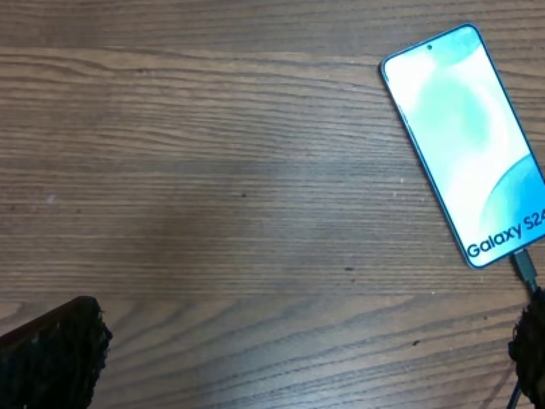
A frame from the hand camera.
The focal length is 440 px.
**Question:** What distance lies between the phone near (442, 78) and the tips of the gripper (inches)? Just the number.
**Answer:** 9.4

